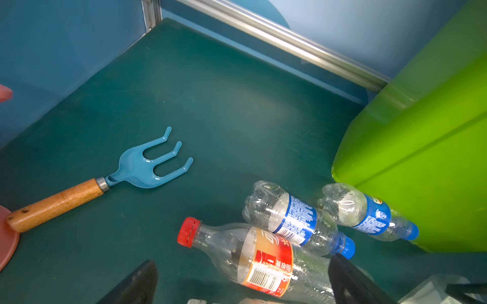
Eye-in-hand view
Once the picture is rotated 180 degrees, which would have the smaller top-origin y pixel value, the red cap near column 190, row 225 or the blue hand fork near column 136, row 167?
the red cap
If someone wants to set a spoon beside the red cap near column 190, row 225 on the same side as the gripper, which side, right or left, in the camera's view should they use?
right
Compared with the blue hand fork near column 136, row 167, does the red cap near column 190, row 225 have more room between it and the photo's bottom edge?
no
